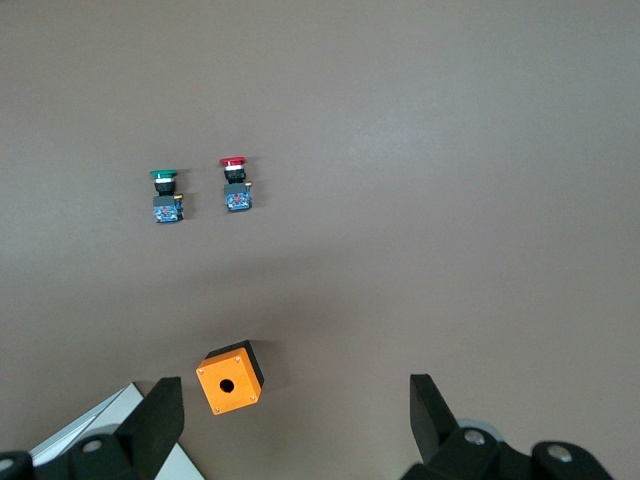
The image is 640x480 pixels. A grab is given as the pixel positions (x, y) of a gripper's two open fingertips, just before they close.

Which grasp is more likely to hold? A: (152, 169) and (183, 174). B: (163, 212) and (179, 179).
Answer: A

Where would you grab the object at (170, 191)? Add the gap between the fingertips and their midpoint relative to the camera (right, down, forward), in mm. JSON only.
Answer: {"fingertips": [[168, 167], [173, 224]], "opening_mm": 87, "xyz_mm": [-233, -70, 594]}

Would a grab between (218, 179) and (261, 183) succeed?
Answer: Yes

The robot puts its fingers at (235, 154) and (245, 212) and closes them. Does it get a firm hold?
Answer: Yes

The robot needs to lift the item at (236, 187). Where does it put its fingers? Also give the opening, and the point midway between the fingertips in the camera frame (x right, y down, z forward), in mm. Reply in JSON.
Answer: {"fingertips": [[221, 186], [258, 181]], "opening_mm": 57, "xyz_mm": [-125, -88, 589]}

